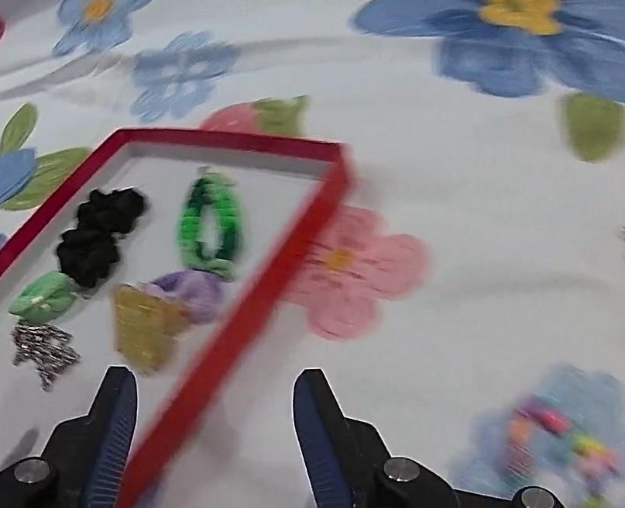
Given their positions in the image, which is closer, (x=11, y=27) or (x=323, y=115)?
(x=323, y=115)

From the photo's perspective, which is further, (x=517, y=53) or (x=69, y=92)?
(x=69, y=92)

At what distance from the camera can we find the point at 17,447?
212mm

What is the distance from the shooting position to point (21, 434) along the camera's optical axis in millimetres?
218

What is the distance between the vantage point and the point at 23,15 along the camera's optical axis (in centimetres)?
48.2

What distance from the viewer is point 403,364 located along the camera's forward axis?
0.686 feet

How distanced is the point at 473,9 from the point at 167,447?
0.40m

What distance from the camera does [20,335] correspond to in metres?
0.27

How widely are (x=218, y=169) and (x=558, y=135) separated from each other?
0.23m

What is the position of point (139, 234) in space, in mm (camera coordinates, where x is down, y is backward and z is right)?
(-13, -305, -115)

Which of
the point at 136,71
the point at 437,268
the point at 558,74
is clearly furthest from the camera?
the point at 136,71

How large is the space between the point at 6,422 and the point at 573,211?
34.4 centimetres

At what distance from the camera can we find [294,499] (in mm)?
179

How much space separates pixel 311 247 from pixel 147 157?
17.5 cm

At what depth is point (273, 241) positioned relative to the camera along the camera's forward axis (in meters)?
0.27

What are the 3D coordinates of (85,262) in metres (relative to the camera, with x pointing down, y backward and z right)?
(0.005, -0.276, -0.142)

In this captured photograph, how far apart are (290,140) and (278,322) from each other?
0.377 feet

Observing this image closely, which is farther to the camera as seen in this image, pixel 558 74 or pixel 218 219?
pixel 558 74

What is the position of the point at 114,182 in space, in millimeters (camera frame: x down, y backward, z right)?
(-57, -348, -154)

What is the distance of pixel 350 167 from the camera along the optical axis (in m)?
0.28

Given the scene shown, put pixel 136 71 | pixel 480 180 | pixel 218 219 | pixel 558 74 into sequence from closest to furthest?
pixel 480 180, pixel 218 219, pixel 558 74, pixel 136 71

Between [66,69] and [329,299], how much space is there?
0.39 meters

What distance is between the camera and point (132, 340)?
0.23 meters
